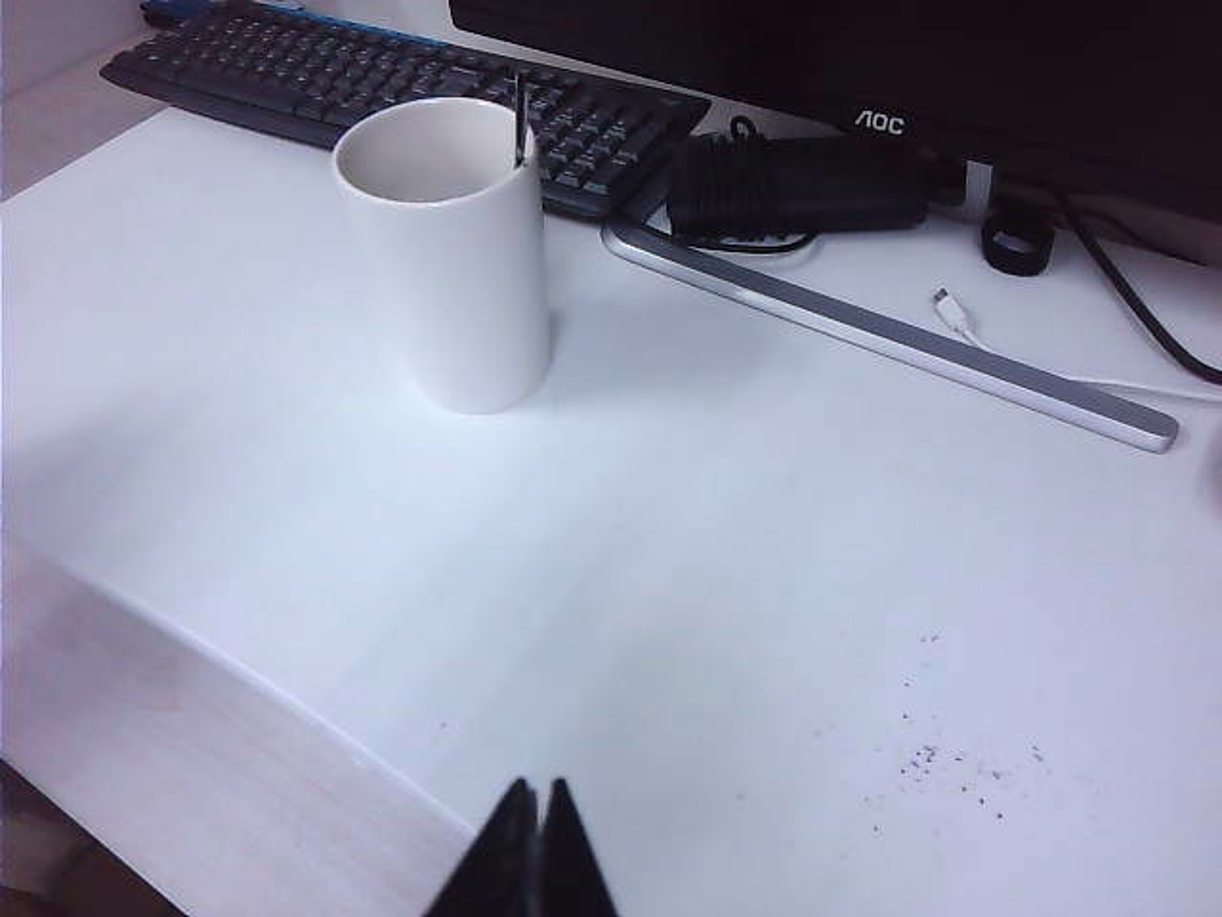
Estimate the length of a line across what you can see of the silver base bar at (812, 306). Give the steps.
Physical size ≈ 31.1 cm
Edge pixels: (602, 230), (1174, 438)
Apparent size = √((1174 - 602)² + (438 - 230)²) = 609 px
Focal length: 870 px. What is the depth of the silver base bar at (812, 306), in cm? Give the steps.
Depth = focal length × physical size / apparent size = 870 × 31.1 / 609 = 44.4 cm
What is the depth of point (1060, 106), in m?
0.369
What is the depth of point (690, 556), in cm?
37.0
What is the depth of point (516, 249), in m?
0.370
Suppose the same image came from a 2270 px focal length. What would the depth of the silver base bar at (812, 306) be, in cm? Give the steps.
Depth = focal length × physical size / apparent size = 2270 × 31.1 / 609 = 115.9 cm
